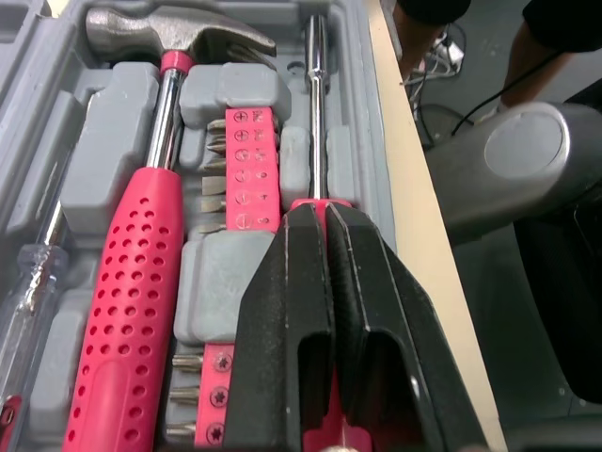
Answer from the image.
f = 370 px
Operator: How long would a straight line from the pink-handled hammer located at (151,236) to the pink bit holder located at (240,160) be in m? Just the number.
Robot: 0.036
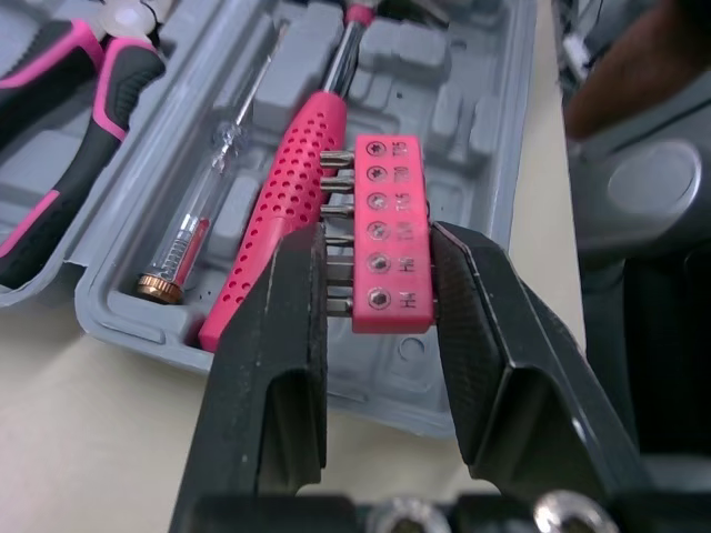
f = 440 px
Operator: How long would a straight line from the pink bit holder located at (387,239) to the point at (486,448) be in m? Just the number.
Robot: 0.046
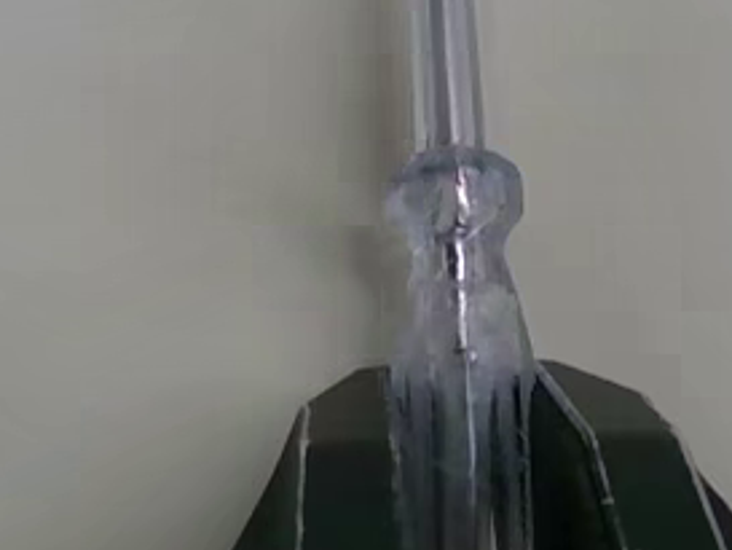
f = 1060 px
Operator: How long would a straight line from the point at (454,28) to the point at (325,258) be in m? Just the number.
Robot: 0.026
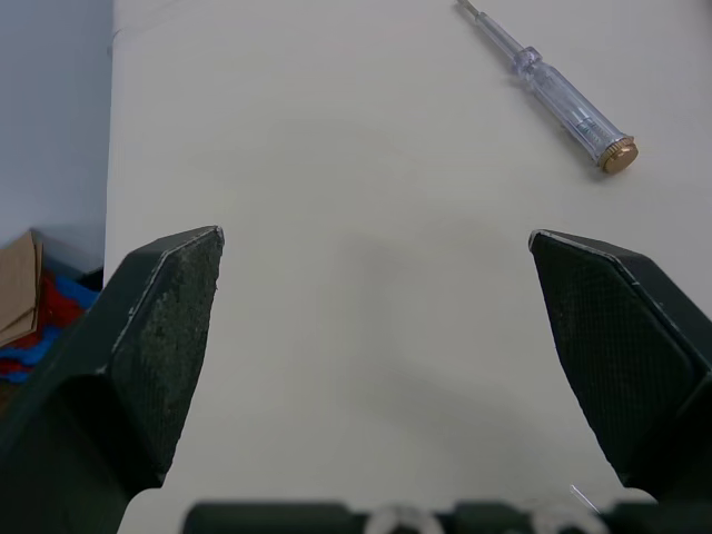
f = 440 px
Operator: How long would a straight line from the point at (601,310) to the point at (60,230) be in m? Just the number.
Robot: 1.044
